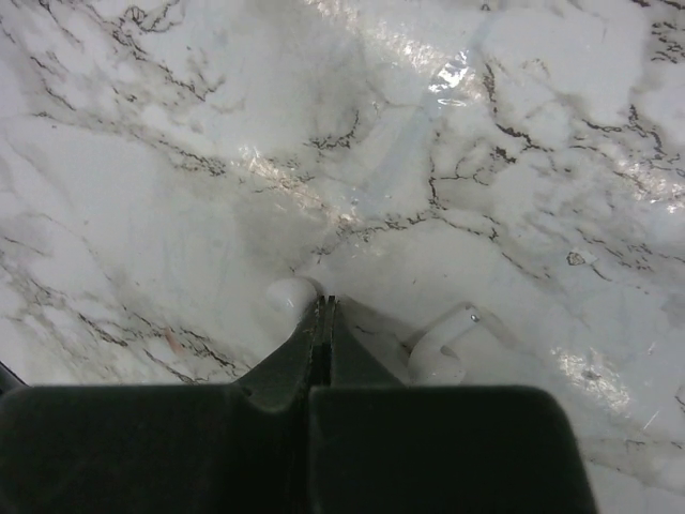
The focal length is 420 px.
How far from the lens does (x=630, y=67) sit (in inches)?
4.30

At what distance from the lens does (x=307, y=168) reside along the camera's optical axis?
146 millimetres

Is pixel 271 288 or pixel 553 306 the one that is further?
pixel 271 288

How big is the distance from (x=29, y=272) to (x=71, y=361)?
49 mm

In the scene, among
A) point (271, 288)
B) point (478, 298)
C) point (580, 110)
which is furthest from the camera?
point (271, 288)

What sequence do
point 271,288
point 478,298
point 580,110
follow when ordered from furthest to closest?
point 271,288, point 478,298, point 580,110

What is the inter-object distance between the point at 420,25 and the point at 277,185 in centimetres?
6.9

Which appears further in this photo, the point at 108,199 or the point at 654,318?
the point at 108,199

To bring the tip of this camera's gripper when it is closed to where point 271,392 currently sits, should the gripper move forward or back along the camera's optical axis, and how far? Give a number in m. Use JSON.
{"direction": "back", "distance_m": 0.073}

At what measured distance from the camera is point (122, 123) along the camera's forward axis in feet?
0.55

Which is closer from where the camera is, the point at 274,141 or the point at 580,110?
the point at 580,110

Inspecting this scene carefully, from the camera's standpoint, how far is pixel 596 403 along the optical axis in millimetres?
132

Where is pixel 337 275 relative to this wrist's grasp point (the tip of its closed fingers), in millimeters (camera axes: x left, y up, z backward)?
(-3, 14, -2)

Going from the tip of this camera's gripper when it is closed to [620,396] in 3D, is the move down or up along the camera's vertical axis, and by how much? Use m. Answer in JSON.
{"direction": "down", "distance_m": 0.023}

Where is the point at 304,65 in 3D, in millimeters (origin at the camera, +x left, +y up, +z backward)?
(13, 64, -138)

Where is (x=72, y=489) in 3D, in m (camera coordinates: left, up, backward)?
(0.019, -0.016, -0.029)

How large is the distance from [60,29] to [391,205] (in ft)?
0.50

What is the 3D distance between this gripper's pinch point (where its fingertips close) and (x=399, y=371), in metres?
0.03

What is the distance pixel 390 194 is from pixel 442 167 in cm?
1.9

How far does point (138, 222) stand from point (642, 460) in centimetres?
20.3

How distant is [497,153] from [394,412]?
0.11m

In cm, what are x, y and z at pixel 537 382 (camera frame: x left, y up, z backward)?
(-6.3, -4.0, -13.6)

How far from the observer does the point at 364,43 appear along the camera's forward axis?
0.13 meters

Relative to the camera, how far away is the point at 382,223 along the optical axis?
0.14 m

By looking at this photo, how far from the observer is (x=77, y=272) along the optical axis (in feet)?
0.64

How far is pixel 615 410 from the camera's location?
0.428 ft

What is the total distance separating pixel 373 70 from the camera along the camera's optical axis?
131 millimetres
